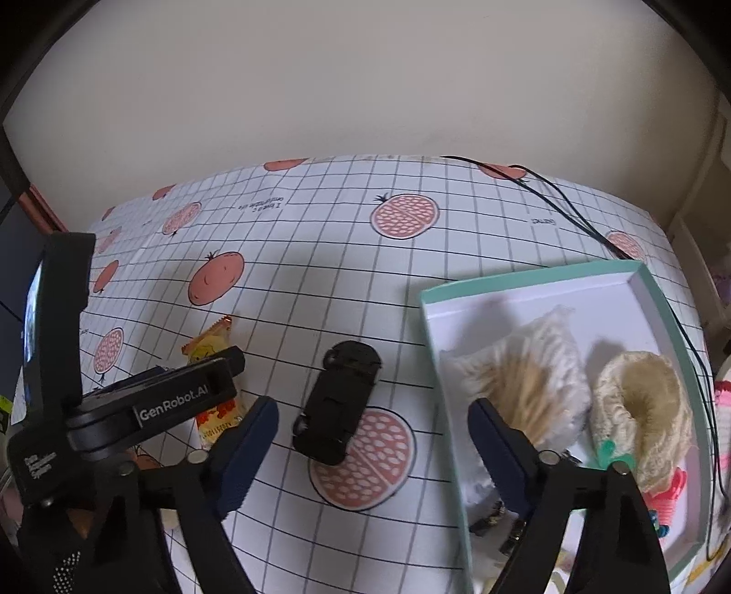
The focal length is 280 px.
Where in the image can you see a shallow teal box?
[640, 283]

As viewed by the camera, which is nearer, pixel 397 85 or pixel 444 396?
pixel 444 396

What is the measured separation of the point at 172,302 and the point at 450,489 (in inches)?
12.06

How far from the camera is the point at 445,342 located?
0.19m

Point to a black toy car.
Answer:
[338,406]

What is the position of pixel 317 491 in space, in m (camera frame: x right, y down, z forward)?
(-0.034, 0.107, 0.152)

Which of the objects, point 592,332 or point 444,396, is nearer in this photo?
point 444,396

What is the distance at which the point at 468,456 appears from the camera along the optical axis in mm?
142

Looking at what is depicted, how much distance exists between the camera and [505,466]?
7.3 cm

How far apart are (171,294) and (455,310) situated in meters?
0.29

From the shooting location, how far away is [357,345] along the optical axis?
0.17 metres

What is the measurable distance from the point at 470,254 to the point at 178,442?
293 millimetres

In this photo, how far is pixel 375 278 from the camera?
22.5cm

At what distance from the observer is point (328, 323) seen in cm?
21.0

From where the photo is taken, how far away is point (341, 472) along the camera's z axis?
0.16 metres

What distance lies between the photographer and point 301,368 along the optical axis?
19.5cm

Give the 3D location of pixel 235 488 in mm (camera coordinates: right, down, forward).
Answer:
(-41, 51, 68)

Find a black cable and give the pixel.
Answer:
[570,205]

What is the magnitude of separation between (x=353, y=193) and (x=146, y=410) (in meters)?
0.28
